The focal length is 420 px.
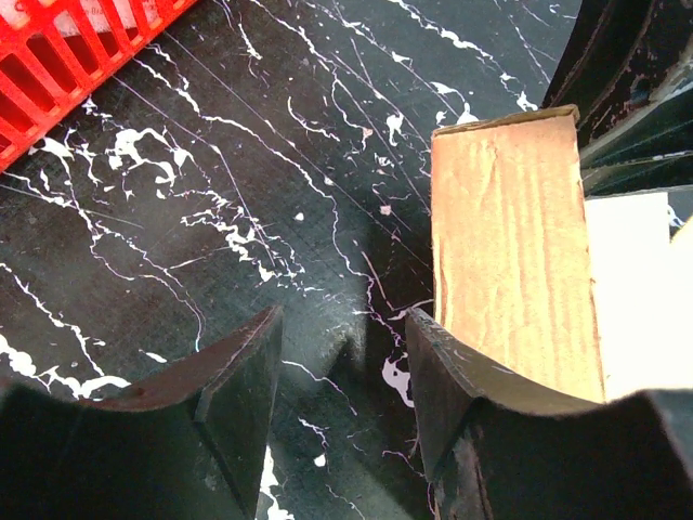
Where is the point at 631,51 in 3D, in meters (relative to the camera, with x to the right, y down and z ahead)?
(0.085, -0.064, 0.125)

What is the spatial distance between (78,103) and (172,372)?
0.197 metres

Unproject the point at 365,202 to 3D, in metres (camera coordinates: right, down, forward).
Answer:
(0.010, -0.035, 0.240)

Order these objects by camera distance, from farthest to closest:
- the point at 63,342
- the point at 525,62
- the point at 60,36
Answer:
the point at 525,62, the point at 63,342, the point at 60,36

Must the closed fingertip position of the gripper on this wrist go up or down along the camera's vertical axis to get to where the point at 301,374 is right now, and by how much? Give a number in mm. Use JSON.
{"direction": "down", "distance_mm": 37}

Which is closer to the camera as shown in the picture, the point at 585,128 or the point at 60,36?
the point at 585,128

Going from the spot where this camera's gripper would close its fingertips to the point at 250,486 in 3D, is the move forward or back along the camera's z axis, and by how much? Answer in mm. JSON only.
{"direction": "back", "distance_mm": 44}

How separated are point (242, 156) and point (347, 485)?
0.182 metres

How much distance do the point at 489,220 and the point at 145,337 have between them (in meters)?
0.171

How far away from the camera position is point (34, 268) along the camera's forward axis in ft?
0.686

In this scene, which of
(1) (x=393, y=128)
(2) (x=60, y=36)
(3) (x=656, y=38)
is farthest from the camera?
(1) (x=393, y=128)

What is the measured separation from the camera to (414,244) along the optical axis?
0.781 ft

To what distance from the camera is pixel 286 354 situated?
216 millimetres

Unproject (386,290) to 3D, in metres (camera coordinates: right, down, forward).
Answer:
(0.021, 0.015, 0.230)

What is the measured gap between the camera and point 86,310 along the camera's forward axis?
8.18 inches

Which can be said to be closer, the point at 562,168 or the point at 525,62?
the point at 562,168

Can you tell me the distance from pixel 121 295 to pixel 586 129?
0.218 m

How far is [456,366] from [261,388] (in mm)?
54

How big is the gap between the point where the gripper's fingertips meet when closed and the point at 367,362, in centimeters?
7.8

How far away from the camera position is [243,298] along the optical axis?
21.9 centimetres

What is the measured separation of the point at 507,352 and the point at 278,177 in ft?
0.516

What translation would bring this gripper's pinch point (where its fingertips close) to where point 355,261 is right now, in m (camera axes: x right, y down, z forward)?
(0.006, -0.021, 0.082)

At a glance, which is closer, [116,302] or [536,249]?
[536,249]

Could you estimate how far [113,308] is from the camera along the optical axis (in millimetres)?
210

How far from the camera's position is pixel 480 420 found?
6.9 cm

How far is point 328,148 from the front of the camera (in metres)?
0.245

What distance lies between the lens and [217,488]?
0.257ft
